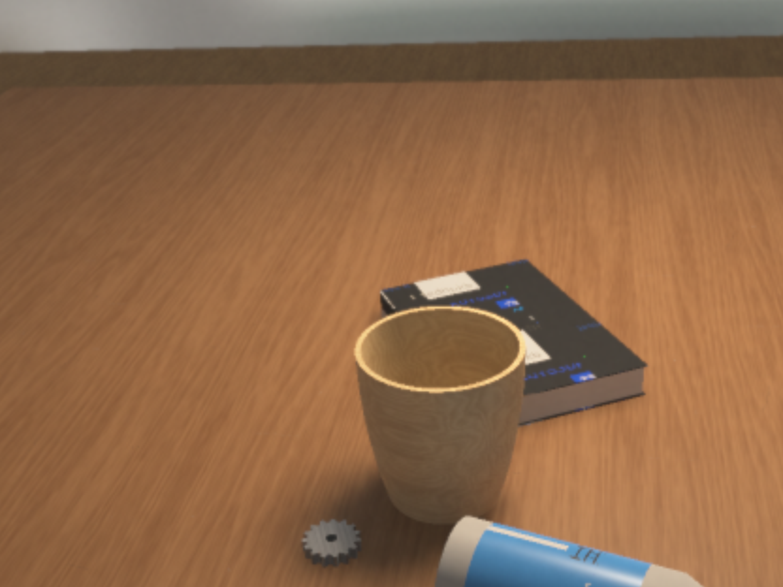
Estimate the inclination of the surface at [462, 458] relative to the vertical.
Roughly 7°.

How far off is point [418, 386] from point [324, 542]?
Roughly 120 mm.

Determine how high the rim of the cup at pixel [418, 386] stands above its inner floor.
Roughly 96 mm.

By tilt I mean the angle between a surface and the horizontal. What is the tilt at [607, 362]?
Roughly 0°.

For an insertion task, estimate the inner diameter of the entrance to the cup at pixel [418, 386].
Roughly 91 mm.

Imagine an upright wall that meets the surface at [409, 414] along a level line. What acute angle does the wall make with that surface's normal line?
Roughly 87°.

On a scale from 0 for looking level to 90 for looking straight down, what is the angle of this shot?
Roughly 27°.

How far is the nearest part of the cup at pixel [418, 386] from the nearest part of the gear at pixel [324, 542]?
Roughly 31 mm.

